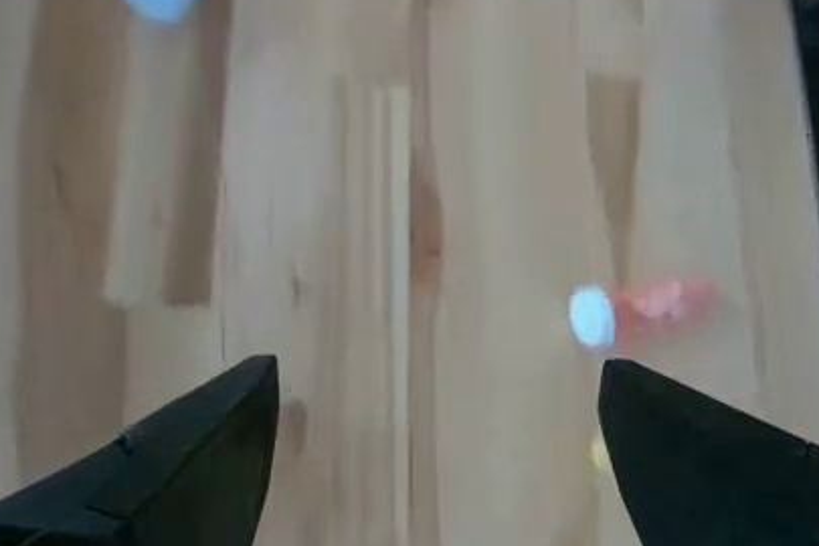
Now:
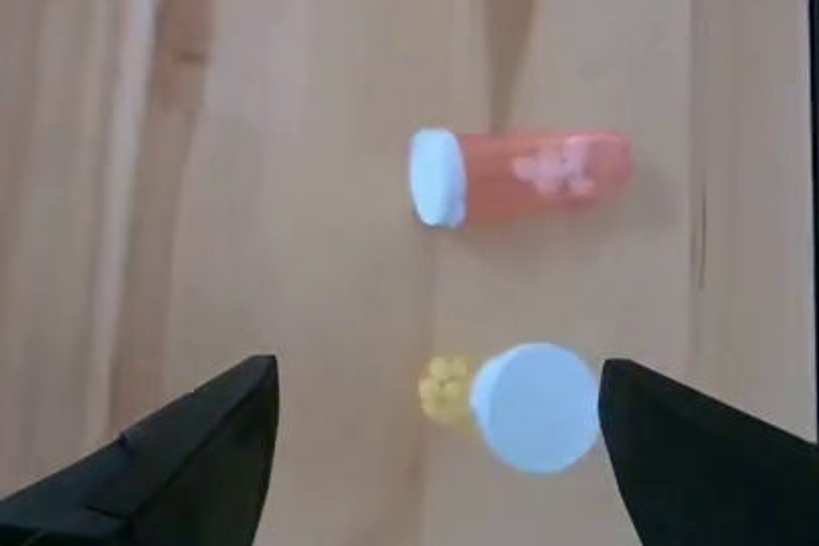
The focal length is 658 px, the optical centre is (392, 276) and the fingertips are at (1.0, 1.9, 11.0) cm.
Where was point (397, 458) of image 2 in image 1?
[580, 495]
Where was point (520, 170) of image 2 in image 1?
[640, 307]
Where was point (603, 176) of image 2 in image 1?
[694, 306]
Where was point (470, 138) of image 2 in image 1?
[610, 288]
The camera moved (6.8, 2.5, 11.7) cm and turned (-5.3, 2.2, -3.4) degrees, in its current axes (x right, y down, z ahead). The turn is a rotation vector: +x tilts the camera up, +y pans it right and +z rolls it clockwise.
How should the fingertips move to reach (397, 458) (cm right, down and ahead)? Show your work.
In image 1: (580, 495)
Lens distortion: small
With the camera's turn undone = (580, 495) rotated by (5.3, -2.2, 3.4) degrees = (537, 437)
Parallax in x = 537 − 397 = 140 px
Pixels from centre = 537 − 392 = 145 px
Depth = (focal length × move right − pixels from centre × move ahead) ÷ parallax = (658 × 6.8 − 145 × 11.7) ÷ 140 = (4474.4 − 1696.5) ÷ 140 = 2777.9 ÷ 140 = 19.8 cm
Right of the camera = (x − centre x) × depth ÷ focal length = (397 − 392) × 19.8 ÷ 658 = 0.2 cm
Down from the camera = (y − centre y) × depth ÷ focal length = (458 − 276) × 19.8 ÷ 658 = 5.5 cm
From the fingertips = (right, down, depth) − fingertips = (0.2, 5.5, 19.8) − (1.0, 1.9, 11.0) = (-0.8, 3.6, 8.8) cm
Between the fingers? no
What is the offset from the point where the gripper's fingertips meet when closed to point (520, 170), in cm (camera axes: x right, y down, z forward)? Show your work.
In image 1: (640, 307)
Lens distortion: small
With the camera's turn undone = (640, 307) rotated by (5.3, -2.2, 3.4) degrees = (611, 260)
Parallax in x = 611 − 520 = 91 px
Pixels from centre = 611 − 392 = 219 px
Depth = (focal length × move right − pixels from centre × move ahead) ÷ parallax = (658 × 6.8 − 219 × 11.7) ÷ 91 = (4474.4 − 2562.3) ÷ 91 = 1912.1 ÷ 91 = 21.0 cm
Right of the camera = (x − centre x) × depth ÷ focal length = (520 − 392) × 21.0 ÷ 658 = 4.1 cm
Down from the camera = (y − centre y) × depth ÷ focal length = (170 − 276) × 21.0 ÷ 658 = -3.4 cm
From the fingertips = (right, down, depth) − fingertips = (4.1, -3.4, 21.0) − (1.0, 1.9, 11.0) = (3.1, -5.3, 10.0) cm
Between the fingers? no
